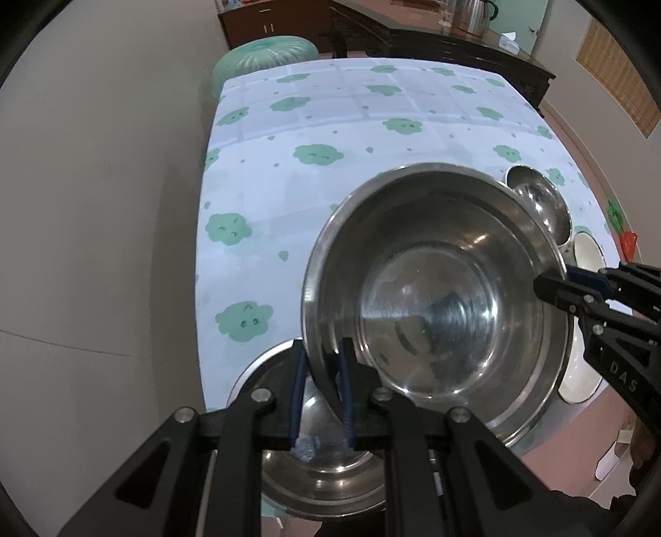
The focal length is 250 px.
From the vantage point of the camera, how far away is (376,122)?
0.348 m

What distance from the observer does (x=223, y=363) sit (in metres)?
0.258

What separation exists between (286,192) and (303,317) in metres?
0.243

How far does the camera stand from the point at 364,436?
6.4cm

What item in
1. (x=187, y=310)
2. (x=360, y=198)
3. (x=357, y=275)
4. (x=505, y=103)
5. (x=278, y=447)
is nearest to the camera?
(x=278, y=447)

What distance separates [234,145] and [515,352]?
451mm

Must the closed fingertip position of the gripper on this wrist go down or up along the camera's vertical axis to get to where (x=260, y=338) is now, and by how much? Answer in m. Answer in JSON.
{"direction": "down", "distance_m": 0.026}

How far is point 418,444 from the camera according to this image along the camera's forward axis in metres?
0.055

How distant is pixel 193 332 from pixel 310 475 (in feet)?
1.977

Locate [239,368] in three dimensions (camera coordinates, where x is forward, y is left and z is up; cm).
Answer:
(25.6, 9.3, -9.4)

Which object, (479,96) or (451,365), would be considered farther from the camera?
(479,96)

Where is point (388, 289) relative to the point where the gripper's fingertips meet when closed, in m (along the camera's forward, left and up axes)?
(0.037, -0.044, 0.030)

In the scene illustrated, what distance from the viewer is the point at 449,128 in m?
0.342

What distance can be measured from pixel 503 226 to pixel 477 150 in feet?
0.947

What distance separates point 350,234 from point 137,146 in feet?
2.323

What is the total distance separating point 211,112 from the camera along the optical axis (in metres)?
1.077

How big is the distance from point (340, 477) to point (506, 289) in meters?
0.232

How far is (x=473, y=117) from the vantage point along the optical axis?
35.2 cm

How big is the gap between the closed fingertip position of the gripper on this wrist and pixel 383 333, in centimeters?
5.2

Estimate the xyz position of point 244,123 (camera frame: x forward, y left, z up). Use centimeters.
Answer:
(36.7, 14.1, 28.2)

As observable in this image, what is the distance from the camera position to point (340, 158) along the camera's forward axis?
32.7 centimetres

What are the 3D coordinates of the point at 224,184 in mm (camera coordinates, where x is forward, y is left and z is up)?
(328, 144, 142)

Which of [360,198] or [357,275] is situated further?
[357,275]

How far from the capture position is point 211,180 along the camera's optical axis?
1.090 ft

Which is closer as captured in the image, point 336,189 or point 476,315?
point 476,315

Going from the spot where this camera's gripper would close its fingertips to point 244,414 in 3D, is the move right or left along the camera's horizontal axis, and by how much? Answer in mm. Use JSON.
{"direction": "left", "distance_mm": 24}

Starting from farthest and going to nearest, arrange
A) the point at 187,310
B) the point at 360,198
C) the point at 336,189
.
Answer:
1. the point at 187,310
2. the point at 336,189
3. the point at 360,198
